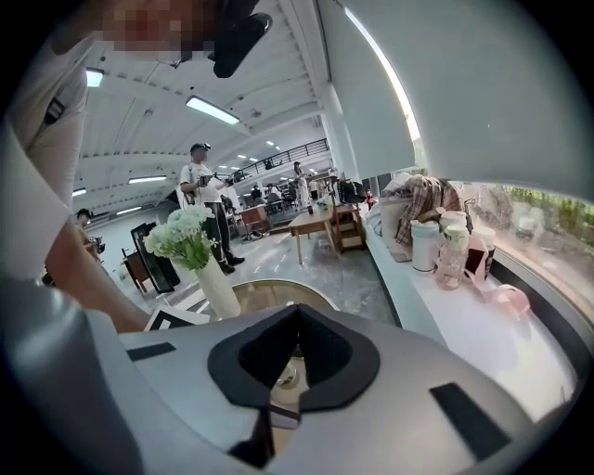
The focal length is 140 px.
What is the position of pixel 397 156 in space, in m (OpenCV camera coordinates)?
(0.574, -0.451, 0.665)

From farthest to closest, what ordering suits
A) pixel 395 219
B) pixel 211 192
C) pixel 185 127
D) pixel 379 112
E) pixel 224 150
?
pixel 224 150 > pixel 185 127 > pixel 211 192 > pixel 379 112 > pixel 395 219

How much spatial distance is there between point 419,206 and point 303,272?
1.23 meters

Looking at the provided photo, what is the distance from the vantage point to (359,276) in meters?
1.12

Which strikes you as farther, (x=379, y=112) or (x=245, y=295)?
(x=379, y=112)

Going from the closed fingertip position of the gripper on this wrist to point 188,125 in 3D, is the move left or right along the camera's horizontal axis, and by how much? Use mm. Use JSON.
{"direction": "left", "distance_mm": 2350}

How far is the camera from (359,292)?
3.104 feet

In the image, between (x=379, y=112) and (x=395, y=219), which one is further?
(x=379, y=112)

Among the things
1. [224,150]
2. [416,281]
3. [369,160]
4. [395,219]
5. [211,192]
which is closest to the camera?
[416,281]

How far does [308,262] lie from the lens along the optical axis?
5.331 feet

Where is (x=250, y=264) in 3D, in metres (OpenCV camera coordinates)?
(-0.718, 0.458, 1.955)

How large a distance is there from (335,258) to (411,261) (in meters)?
1.08

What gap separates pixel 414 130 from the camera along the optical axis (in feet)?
1.45

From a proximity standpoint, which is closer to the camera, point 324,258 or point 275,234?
point 324,258

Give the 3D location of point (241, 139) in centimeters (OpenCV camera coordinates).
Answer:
(-162.1, -263.5, 336.2)

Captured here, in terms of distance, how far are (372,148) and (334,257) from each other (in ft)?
3.83

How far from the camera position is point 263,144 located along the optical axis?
4.15 meters

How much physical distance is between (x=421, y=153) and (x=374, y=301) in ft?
2.93

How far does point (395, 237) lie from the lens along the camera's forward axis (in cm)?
43.2

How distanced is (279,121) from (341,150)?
6.945ft

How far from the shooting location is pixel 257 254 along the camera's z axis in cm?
231.8

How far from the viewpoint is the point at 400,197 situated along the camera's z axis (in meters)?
0.50

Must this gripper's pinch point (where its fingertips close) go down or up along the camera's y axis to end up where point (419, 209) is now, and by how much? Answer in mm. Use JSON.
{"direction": "up", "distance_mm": 133}

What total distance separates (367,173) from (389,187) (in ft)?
3.73

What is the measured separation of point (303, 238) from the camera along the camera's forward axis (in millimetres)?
2503

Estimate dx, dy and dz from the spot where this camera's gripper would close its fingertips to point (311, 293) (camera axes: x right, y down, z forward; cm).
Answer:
(4.3, 12.9, 29.8)

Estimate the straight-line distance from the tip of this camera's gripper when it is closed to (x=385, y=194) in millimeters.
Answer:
643
